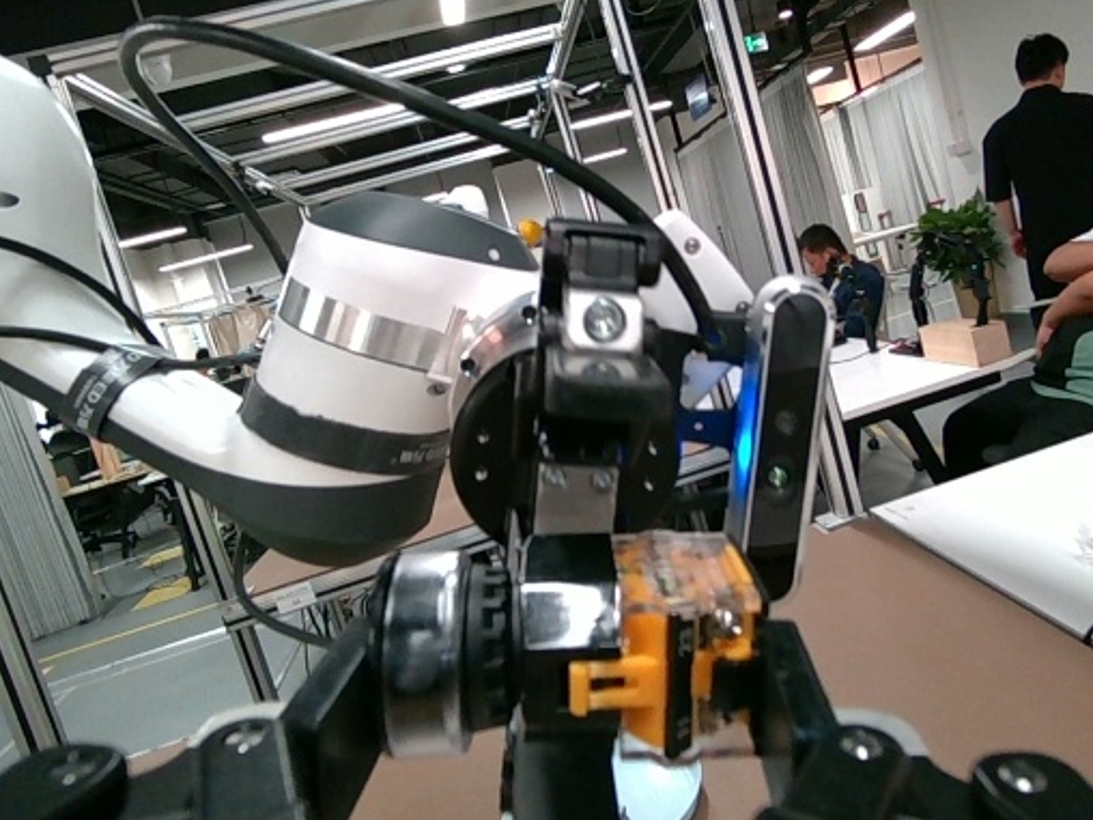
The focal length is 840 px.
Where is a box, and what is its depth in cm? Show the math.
Location: (958, 341)
Edge pixels: (921, 342), (1010, 342)
Apparent size = 1010 − 921 = 89 px
Real size ≈ 24.0 cm
Depth = focal length × real size / apparent size = 840 × 24.0 / 89 = 226.5 cm
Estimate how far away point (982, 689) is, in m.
0.77
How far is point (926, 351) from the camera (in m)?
2.28
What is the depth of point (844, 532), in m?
1.22
